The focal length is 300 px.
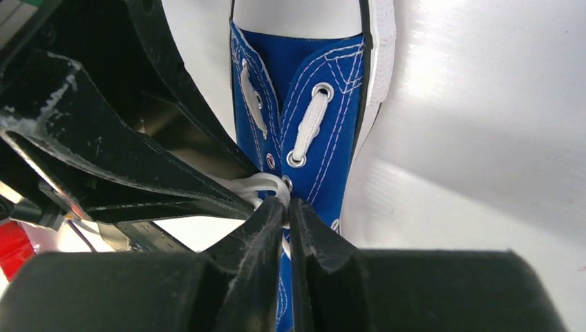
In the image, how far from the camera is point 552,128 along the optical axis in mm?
128

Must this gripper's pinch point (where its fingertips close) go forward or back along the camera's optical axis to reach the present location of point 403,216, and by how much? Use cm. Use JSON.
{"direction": "forward", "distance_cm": 3.6}

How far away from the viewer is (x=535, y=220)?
0.482 feet

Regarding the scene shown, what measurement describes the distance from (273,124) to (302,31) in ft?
0.154

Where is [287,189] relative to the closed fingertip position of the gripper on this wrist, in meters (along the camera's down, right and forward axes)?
(-0.005, 0.001, 0.004)

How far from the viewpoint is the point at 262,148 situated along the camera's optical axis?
170mm

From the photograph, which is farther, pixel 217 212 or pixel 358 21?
pixel 217 212

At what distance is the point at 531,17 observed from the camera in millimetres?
117

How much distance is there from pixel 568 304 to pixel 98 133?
9.06 inches

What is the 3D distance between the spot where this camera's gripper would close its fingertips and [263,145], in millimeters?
38

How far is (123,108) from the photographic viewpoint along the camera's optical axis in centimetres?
12.1

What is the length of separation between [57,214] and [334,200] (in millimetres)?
129

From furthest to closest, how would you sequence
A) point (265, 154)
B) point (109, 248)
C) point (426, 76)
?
1. point (109, 248)
2. point (265, 154)
3. point (426, 76)

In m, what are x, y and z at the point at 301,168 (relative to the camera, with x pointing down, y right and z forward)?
(0.002, 0.005, 0.146)

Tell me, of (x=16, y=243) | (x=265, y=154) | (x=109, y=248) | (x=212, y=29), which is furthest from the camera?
(x=16, y=243)

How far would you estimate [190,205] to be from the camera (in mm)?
152

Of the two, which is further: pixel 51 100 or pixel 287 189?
pixel 287 189

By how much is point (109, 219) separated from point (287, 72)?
11.0 centimetres

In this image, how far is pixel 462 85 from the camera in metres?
0.139

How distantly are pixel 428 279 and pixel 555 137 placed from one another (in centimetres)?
14.2

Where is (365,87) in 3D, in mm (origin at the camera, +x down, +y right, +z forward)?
(-35, 34, 136)

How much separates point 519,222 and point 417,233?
53 millimetres

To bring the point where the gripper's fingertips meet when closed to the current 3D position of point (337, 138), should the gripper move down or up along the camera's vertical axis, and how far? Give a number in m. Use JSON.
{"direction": "up", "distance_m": 0.030}

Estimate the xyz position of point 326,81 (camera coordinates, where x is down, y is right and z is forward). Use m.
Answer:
(-0.036, 0.016, 0.129)

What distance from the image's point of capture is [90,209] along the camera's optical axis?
0.131 m

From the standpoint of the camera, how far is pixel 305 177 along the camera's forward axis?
147 mm

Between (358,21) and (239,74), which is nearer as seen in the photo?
(358,21)
